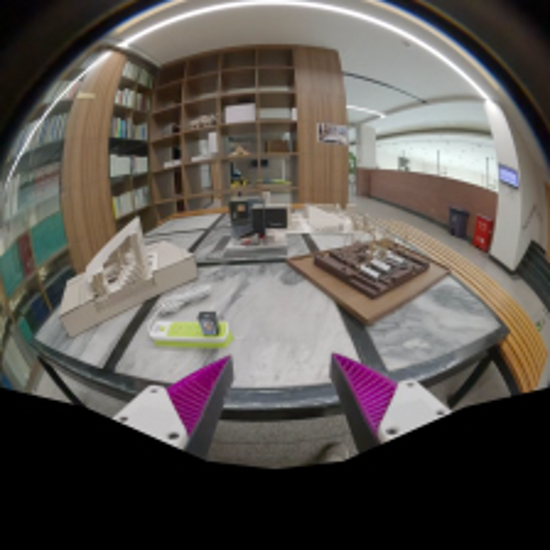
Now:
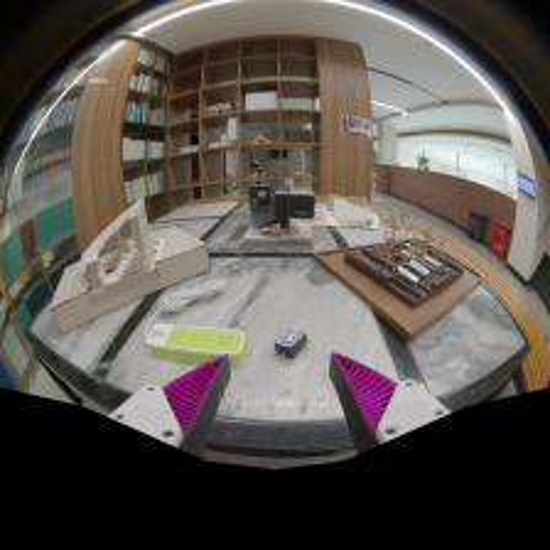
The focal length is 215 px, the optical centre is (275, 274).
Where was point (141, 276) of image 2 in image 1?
[140, 284]
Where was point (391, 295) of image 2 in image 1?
[353, 290]
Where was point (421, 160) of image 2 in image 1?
[401, 161]
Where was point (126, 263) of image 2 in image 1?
[127, 274]
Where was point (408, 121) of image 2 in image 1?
[387, 123]
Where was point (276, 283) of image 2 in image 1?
[254, 285]
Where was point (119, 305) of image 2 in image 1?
[122, 310]
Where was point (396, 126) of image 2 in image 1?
[374, 129]
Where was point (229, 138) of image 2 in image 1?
[210, 152]
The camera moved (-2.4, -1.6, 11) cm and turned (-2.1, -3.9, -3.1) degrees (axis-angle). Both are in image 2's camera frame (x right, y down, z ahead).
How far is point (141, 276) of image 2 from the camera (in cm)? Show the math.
Same point in image 1: (140, 284)
Lens distortion: too large to triangulate
Depth by eye ~ 50.2 cm
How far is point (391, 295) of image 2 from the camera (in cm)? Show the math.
Same point in image 1: (353, 290)
Lens distortion: too large to triangulate
Depth by eye ~ 50.3 cm
